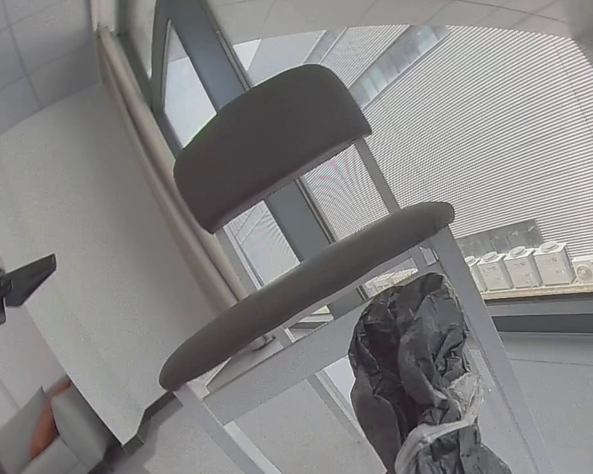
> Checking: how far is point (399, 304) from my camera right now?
Approximately 92 millimetres
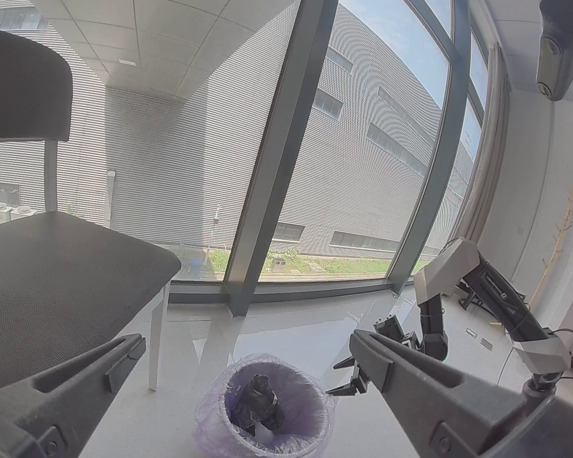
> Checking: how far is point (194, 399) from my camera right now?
Approximately 500 millimetres
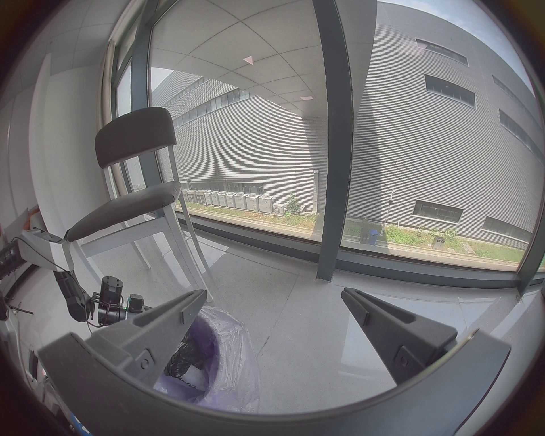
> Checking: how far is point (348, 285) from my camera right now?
Approximately 541 millimetres
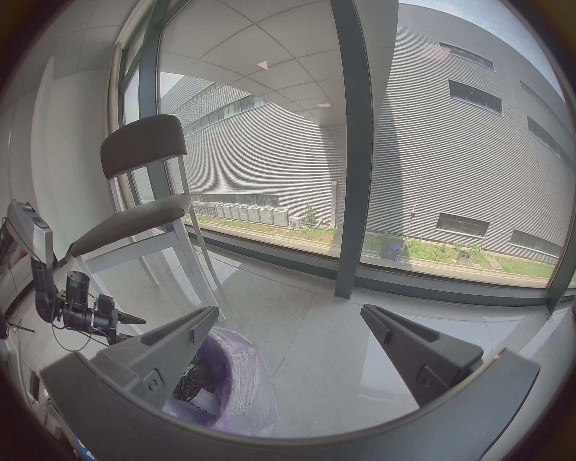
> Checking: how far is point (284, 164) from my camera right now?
Approximately 616 millimetres
